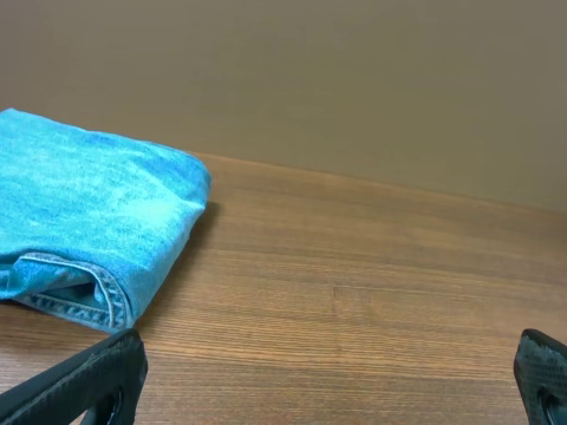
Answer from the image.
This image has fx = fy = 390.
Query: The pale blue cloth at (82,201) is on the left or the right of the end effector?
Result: Left
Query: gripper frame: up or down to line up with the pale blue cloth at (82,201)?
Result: Down
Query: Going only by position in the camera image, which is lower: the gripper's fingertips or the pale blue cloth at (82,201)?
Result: The gripper's fingertips
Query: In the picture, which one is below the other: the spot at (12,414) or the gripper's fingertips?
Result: The spot at (12,414)
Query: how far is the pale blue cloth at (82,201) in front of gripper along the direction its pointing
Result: 23.3 centimeters
